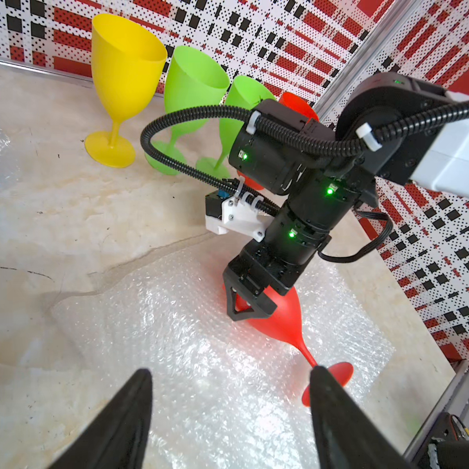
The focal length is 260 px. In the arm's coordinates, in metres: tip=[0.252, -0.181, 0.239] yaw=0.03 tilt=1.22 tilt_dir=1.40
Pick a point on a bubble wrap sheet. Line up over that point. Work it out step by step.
Bubble wrap sheet: pixel (231, 417)
Going straight down, the gripper lands at: (115, 434)
Gap right in the image ≈ 0.121 m
Gap up in the image ≈ 0.018 m
Image right, in the arm's axes = (cos(yaw), sin(yaw)) = (cos(0.03), sin(0.03)) = (1.000, 0.030)
Image up, in the arm's axes = (-sin(yaw), cos(yaw)) = (-0.030, 1.000)
Move = gap right × image right + gap up × image up = 0.121 × (1.000, 0.030) + 0.018 × (-0.030, 1.000) = (0.120, 0.022) m
New position = tip + move = (0.252, -0.181) + (0.120, 0.022) = (0.372, -0.159) m
Distance to move = √(0.120² + 0.022²) = 0.122 m
Lined up before the move (within 0.02 m)? 0.122 ≥ 0.02, so no
